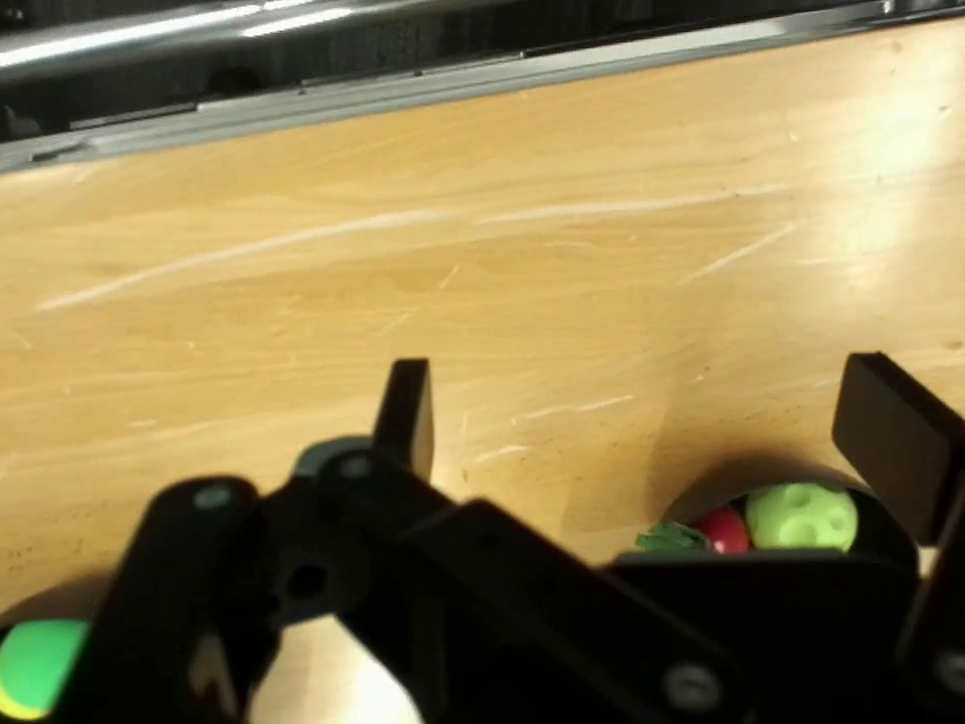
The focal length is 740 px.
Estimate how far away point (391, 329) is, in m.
0.436
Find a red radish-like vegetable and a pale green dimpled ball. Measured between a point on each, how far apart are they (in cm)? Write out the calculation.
Red radish-like vegetable: pixel (721, 524), depth ≈ 45.1 cm
Pale green dimpled ball: pixel (801, 516), depth ≈ 43.4 cm
Offset across the image ≈ 4.4 cm
Depth offset = 45.1 - 43.4 = 1.7 cm
Total distance = √(offset across the image² + depth offset²) = √(4.4² + 1.7²) = 4.7 cm
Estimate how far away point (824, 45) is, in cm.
37.7
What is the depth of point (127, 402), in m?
0.446
